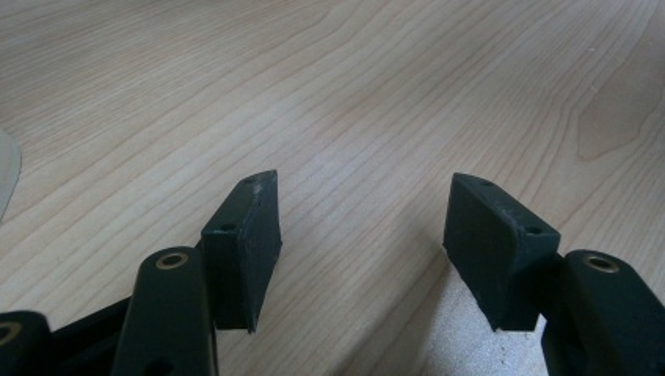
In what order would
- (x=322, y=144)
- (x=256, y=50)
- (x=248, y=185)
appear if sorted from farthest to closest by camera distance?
(x=256, y=50) → (x=322, y=144) → (x=248, y=185)

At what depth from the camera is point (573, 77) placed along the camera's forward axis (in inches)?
6.14

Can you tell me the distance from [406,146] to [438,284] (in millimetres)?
52

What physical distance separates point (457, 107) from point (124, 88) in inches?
5.29

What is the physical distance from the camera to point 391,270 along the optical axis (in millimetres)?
105

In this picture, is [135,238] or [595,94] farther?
[595,94]

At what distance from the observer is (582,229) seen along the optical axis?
0.117 m

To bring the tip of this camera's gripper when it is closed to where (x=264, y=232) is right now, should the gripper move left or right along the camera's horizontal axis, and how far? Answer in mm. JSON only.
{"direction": "left", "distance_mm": 26}

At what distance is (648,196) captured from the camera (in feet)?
0.412

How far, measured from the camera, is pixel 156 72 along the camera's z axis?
139mm

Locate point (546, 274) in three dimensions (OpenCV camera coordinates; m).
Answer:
(0.044, 0.018, 0.069)

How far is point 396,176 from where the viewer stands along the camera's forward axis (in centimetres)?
12.2

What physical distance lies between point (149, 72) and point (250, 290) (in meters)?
0.113

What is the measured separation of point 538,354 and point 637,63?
6.15 inches

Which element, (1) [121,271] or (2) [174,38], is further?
(2) [174,38]

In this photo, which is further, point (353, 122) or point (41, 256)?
point (353, 122)

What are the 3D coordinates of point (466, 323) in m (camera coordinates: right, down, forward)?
(0.039, 0.039, 0.099)

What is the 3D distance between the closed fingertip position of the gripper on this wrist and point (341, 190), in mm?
10

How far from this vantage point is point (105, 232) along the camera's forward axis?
105mm

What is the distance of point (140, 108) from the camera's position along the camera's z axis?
5.10 inches

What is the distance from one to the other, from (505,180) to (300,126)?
7.9 cm

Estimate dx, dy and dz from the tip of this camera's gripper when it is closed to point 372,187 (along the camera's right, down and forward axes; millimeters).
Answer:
(4, -8, 6)

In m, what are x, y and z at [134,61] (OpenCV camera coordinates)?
(-0.083, -0.053, 0.141)

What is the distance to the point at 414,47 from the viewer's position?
0.519 feet

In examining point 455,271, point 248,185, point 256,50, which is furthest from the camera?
point 256,50

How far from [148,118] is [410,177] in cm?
10.0

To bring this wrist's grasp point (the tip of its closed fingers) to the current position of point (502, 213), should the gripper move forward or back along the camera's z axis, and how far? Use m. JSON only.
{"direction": "back", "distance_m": 0.041}
